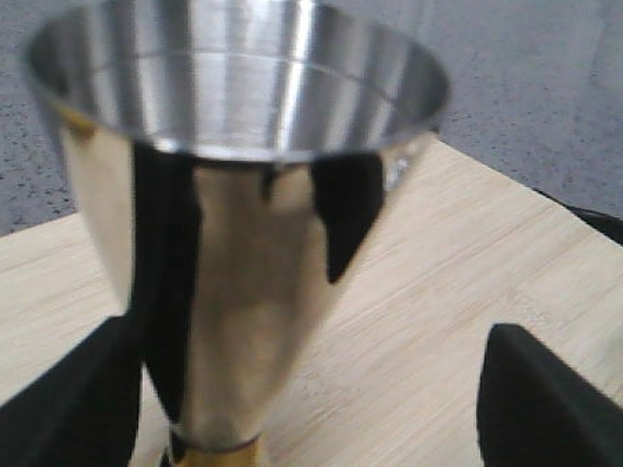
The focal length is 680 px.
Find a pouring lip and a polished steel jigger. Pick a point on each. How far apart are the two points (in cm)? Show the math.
Pouring lip: pixel (421, 124), depth ≈ 7.7 cm
Polished steel jigger: pixel (240, 128), depth ≈ 9.3 cm
Gap across the image ≈ 2.2 cm
Depth gap = 9.3 - 7.7 = 1.6 cm
Total distance = √(gap across the image² + depth gap²) = √(2.2² + 1.6²) = 2.7 cm
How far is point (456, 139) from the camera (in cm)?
37.2
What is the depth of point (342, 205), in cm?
6.6
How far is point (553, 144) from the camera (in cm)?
38.1
